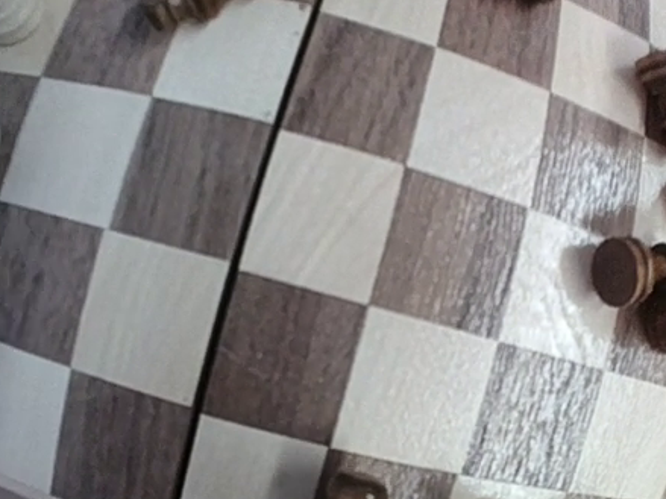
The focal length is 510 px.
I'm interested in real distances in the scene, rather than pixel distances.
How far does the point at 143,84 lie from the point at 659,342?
0.135 meters

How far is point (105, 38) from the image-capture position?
4.14 inches

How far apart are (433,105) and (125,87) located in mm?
68

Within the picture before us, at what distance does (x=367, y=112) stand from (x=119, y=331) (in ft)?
0.230

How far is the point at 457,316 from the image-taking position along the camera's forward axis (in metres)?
0.105

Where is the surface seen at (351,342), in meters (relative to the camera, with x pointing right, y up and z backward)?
(0.004, -0.019, -0.103)

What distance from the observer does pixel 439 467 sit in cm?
10.2

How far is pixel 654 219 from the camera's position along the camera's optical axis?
4.46 inches

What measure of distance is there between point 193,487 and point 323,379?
36 millimetres

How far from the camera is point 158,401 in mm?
98

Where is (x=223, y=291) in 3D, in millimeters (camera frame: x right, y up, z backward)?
(-22, -8, -102)

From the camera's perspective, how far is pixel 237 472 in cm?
9.8

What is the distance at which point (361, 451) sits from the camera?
10.1cm

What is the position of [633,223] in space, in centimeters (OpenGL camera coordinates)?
(7.4, 0.8, -11.2)

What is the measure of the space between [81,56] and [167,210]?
4.5 centimetres

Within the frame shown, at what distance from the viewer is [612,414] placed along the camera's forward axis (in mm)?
107

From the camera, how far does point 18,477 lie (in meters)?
0.093

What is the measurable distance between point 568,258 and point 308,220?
0.060 meters
